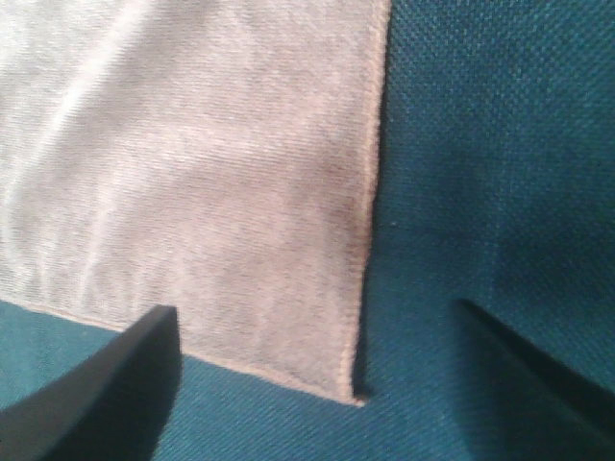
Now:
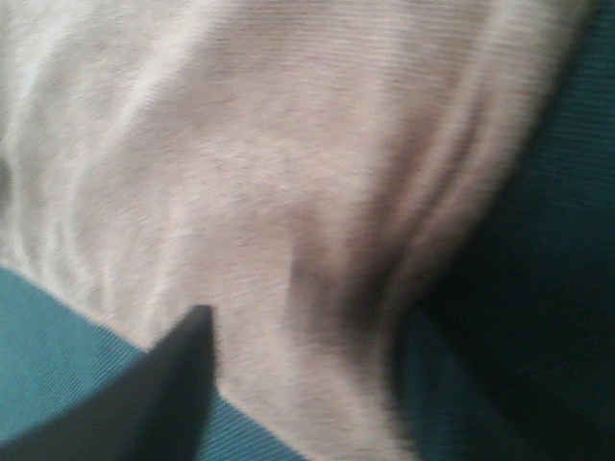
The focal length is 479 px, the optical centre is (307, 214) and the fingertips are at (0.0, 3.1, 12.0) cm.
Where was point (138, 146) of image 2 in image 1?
[68, 147]
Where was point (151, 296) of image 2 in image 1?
[83, 273]
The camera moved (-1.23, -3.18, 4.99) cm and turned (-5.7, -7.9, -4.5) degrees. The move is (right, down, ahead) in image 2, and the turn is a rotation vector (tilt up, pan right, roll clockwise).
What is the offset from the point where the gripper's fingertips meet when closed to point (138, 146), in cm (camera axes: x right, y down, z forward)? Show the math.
In image 1: (68, 147)
Lens distortion: small
With the camera's turn undone = (68, 147) rotated by (5.7, 7.9, 4.5) degrees = (149, 87)
Parallax in y = 87 - 146 = -59 px
Pixels from centre = 87 - 214 = -127 px
Depth = (focal length * move down - pixels from centre * move ahead) / parallax = (479 * (-3.18) - (-127) * 4.99) / (-59) = (-1523.22 - (-633.73)) / (-59) = -889.49 / (-59) = 15.1 cm
Right of the camera = (x - centre x) * depth / focal length = (138 - 307) * 15.1 / 479 = -5.3 cm
Down from the camera = (y - centre y) * depth / focal length = (146 - 214) * 15.1 / 479 = -2.1 cm
Offset = (right, down, depth) - fingertips = (-5.3, -2.1, 15.1) - (0.0, 3.1, 12.0) = (-5.3, -5.2, 3.1) cm
If I closed now, would that point be between the fingertips? no
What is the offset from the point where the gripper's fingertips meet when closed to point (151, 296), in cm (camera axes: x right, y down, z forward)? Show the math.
In image 1: (83, 273)
Lens distortion: small
With the camera's turn undone = (83, 273) rotated by (5.7, 7.9, 4.5) degrees = (158, 209)
Parallax in y = 209 - 296 = -87 px
Pixels from centre = 209 - 214 = -5 px
Depth = (focal length * move down - pixels from centre * move ahead) / parallax = (479 * (-3.18) - (-5) * 4.99) / (-87) = (-1523.22 - (-24.95)) / (-87) = -1498.27 / (-87) = 17.2 cm
Right of the camera = (x - centre x) * depth / focal length = (151 - 307) * 17.2 / 479 = -5.6 cm
Down from the camera = (y - centre y) * depth / focal length = (296 - 214) * 17.2 / 479 = 2.9 cm
Offset = (right, down, depth) - fingertips = (-5.6, 2.9, 17.2) - (0.0, 3.1, 12.0) = (-5.6, -0.2, 5.2) cm
If I closed now, would that point be between the fingertips? no
